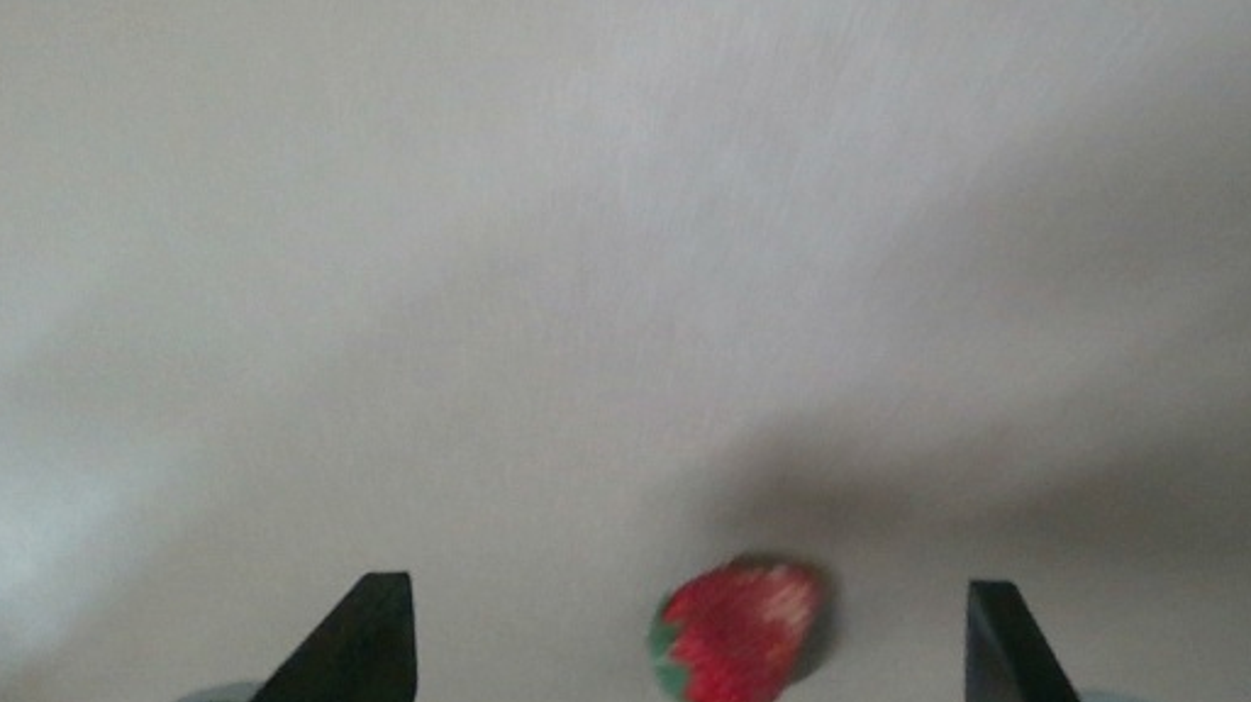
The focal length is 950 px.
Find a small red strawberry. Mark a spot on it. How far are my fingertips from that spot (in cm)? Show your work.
Where the fingertips would meet: at (697, 598), depth ≈ 16.4 cm
Small red strawberry: at (735, 634), depth ≈ 20.0 cm
Forward = object depth - fingertip depth = 20.0 - 16.4 = 3.6 cm
Right of the fingertips ≈ 0.6 cm
Down from the fingertips ≈ 2.1 cm
Total distance = sqrt(forward^2 + right^2 + down^2) = sqrt(3.6^2 + 0.6^2 + 2.1^2) = 4.2 cm
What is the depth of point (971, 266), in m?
0.195
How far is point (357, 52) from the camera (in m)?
0.235
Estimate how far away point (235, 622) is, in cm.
27.1
